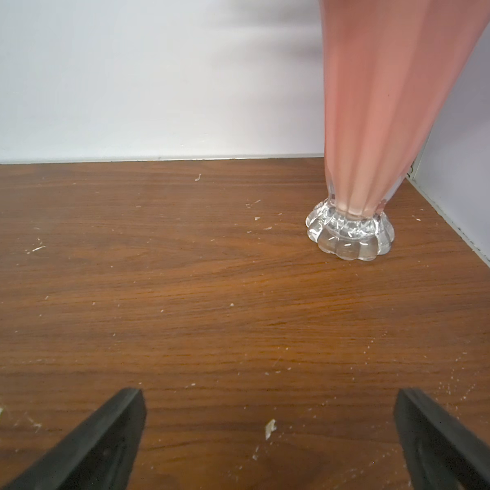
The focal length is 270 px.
How would the gripper need to translate, in its own coordinates, for its tips to touch the pink flower vase, in centimeters? Answer in a sentence. The hand-frame displacement from the fingertips to the pink flower vase is 8.2 cm right, 11.4 cm up and 13.5 cm forward.
